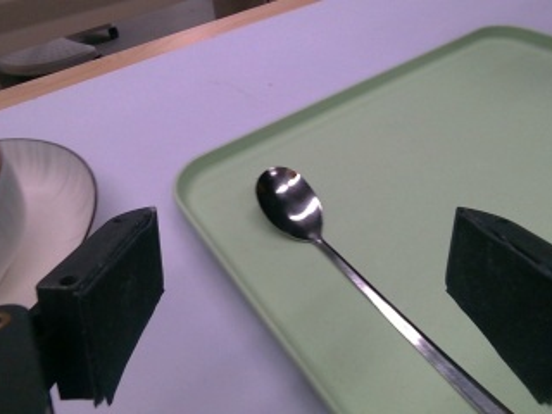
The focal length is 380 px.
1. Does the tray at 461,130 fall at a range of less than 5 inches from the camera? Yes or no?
No
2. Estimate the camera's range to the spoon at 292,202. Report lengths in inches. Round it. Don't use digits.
Nine inches
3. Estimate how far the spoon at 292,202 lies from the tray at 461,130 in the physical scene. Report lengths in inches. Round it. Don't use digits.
Six inches
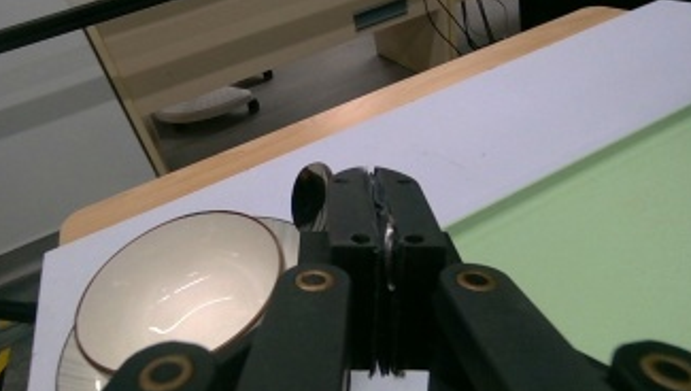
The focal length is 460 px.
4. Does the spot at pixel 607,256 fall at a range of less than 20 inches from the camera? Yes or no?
Yes
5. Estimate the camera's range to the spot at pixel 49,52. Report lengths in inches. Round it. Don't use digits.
Forty-five inches
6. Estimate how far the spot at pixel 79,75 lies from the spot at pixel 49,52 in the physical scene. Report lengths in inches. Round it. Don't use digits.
Three inches
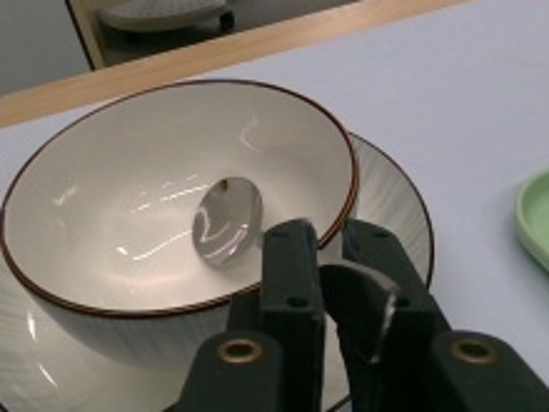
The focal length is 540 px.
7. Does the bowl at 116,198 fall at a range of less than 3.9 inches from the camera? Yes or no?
No
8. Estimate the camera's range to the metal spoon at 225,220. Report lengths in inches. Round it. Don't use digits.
Eight inches
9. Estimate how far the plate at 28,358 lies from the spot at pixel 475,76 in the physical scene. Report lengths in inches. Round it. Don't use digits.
Eleven inches
